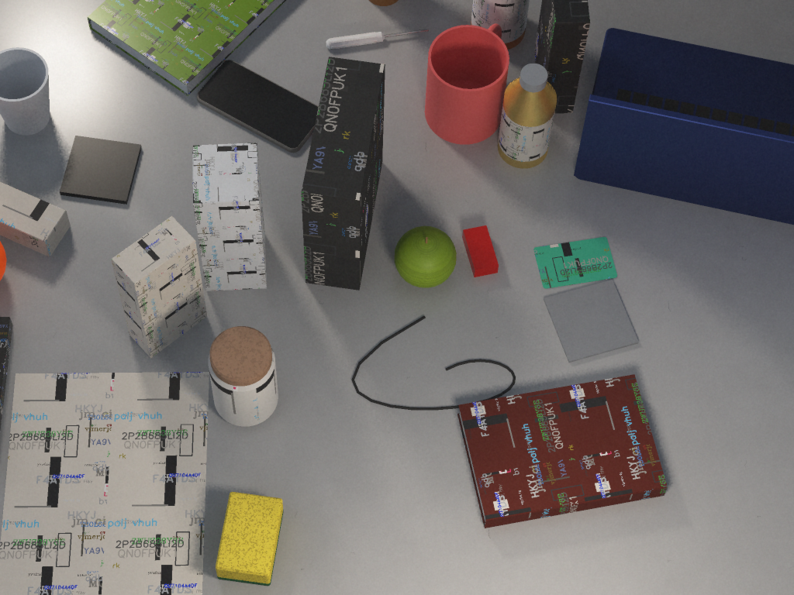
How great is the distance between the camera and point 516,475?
1.860 metres

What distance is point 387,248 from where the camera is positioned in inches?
79.27

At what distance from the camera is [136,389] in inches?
75.70

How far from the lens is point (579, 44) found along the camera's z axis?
1.985 meters

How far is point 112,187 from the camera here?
2.035 m

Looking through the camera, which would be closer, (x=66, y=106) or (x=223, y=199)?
(x=223, y=199)

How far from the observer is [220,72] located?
211.3cm

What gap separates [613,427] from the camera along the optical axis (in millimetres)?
1889

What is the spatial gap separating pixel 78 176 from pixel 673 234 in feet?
2.249

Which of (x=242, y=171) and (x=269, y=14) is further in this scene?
(x=269, y=14)

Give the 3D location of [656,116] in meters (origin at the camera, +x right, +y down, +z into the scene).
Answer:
(0.273, -0.190, 1.867)

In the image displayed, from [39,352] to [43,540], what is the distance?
0.219 metres

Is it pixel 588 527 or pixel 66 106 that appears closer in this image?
pixel 588 527

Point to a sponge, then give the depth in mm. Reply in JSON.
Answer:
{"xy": [250, 538], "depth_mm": 1810}

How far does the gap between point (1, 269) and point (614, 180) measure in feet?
2.288

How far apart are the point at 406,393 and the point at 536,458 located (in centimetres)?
16.2

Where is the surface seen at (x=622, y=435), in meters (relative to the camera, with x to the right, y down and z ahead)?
(0.239, 0.146, 1.885)

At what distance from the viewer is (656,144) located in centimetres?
192.8
